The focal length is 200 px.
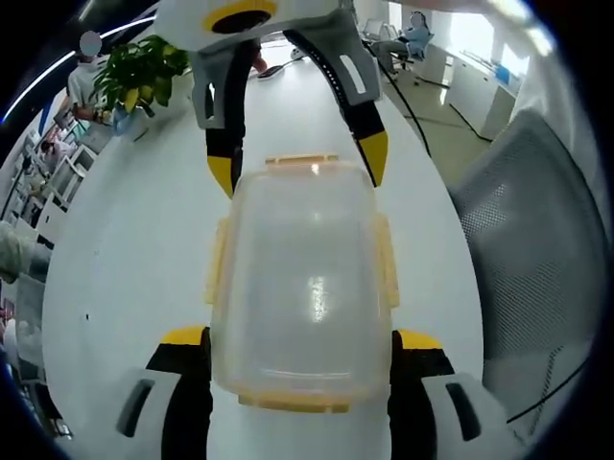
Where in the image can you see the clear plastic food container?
[302,278]

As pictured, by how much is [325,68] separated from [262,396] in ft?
0.66

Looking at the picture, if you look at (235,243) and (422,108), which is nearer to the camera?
(235,243)

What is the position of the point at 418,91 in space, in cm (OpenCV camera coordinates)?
(152.0, -194.6, 186.3)

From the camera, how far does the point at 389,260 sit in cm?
11.6

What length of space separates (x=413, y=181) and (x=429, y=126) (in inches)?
75.90

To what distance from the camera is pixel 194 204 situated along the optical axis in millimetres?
261

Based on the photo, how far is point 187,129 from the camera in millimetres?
387

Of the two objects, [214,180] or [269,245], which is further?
[214,180]

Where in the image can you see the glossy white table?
[125,259]

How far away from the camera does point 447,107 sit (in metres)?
1.65

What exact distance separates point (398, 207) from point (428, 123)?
202.5cm

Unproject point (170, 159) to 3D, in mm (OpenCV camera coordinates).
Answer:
(-283, -163, 335)

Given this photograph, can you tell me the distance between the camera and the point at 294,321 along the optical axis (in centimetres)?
12.3

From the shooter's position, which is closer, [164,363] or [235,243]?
[164,363]

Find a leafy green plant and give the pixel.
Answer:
(139, 72)

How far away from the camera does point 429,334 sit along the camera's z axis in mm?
156

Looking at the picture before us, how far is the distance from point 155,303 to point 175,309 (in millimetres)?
37

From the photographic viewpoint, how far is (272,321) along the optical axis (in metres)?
0.12

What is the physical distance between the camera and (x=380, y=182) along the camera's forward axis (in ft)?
0.49
